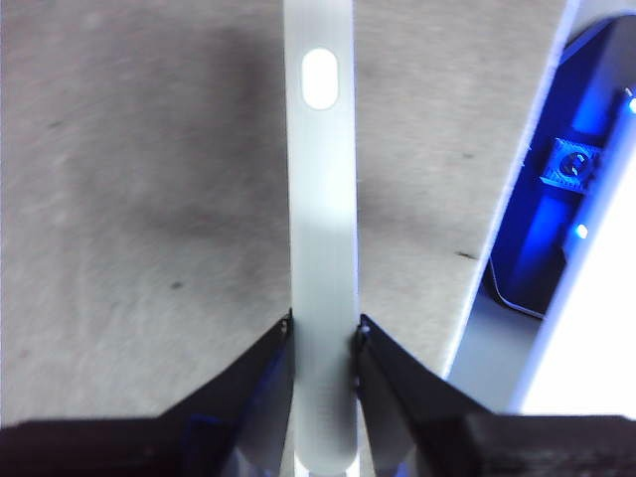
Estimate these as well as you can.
Need the farther of the point at (595, 242) and the point at (244, 389) from the camera.
Depth comparison of the point at (595, 242) and the point at (244, 389): the farther is the point at (595, 242).
